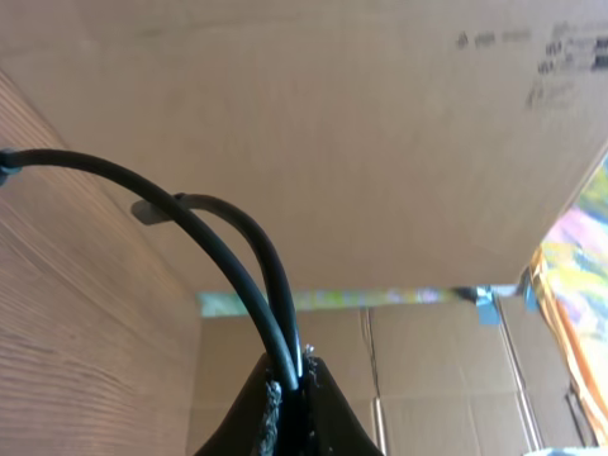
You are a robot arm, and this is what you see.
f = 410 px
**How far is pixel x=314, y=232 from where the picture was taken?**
~77.4 centimeters

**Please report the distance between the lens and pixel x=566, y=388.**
~86.9 centimeters

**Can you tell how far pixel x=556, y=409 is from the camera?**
~85.1 centimeters

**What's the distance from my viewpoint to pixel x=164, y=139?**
~56.3 centimeters

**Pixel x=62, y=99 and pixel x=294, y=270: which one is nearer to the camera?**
pixel x=62, y=99

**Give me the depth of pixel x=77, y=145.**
~56.7 centimeters

